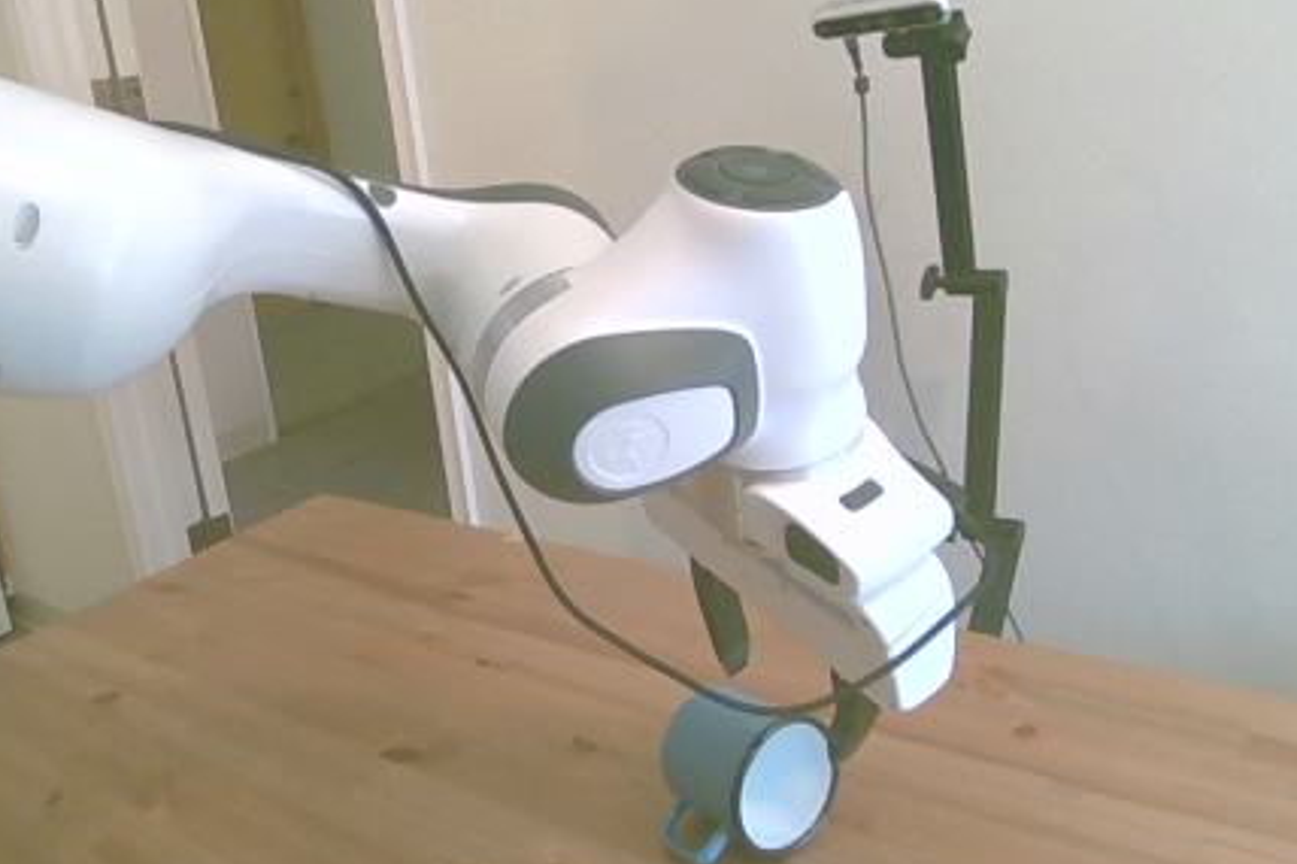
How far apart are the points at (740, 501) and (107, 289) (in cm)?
30.3
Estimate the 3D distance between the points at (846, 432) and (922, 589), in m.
0.078
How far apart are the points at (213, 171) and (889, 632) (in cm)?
34.7
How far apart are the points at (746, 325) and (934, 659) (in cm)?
18.8
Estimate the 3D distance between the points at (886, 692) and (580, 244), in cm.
25.4
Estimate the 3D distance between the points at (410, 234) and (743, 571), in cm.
25.1
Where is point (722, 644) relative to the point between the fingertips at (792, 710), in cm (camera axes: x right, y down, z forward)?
-3.8, -3.5, 1.3
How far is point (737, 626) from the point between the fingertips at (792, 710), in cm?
5.7
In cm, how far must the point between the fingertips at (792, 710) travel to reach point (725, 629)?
6.0
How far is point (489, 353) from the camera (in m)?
0.516
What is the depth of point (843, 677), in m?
0.606
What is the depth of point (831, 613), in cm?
57.6
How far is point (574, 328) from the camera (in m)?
0.484
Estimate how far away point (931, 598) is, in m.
0.539
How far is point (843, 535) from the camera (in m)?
0.528
